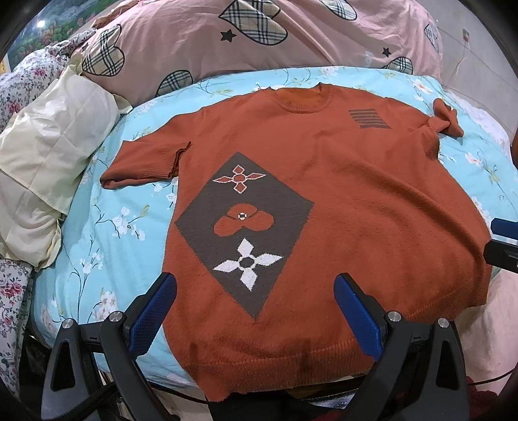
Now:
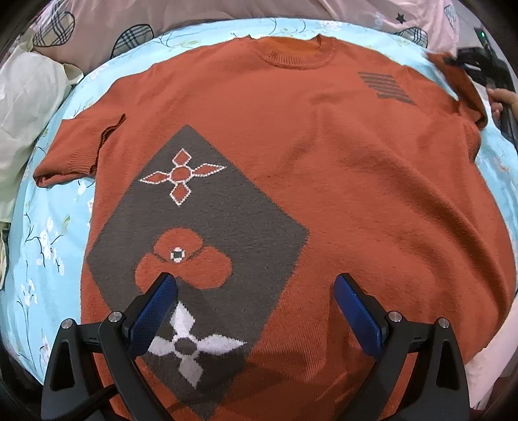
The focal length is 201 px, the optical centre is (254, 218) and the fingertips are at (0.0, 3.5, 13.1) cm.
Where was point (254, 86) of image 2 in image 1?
[277, 128]
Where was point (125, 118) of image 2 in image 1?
[191, 144]
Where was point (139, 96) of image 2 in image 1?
[198, 131]
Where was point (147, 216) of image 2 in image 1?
[221, 198]
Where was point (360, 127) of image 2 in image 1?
[346, 150]
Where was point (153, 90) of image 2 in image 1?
[208, 128]
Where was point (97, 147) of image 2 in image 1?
[173, 161]
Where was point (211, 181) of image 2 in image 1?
[258, 181]
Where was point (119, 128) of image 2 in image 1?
[189, 150]
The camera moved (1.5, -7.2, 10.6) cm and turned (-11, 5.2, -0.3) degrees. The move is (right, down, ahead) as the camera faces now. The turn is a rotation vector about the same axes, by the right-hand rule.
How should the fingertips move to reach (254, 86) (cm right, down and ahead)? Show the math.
Same point in image 1: (277, 128)
Lens distortion: too large to triangulate
Estimated depth ≈ 19.6 cm
Right of the camera ≈ 0.0 cm
Down from the camera ≈ -15.1 cm
From the fingertips = (right, down, depth) − fingertips = (0.0, -15.1, 19.6) − (0.0, 3.5, 13.1) = (0.0, -18.6, 6.5) cm
Would closing now pinch that exact spot? no
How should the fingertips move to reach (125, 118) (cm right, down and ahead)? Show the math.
Same point in image 1: (191, 144)
Lens distortion: too large to triangulate
Estimated depth ≈ 18.5 cm
Right of the camera ≈ -15.8 cm
Down from the camera ≈ -12.1 cm
From the fingertips = (right, down, depth) − fingertips = (-15.8, -12.1, 18.5) − (0.0, 3.5, 13.1) = (-15.8, -15.6, 5.4) cm
Would closing now pinch that exact spot? no
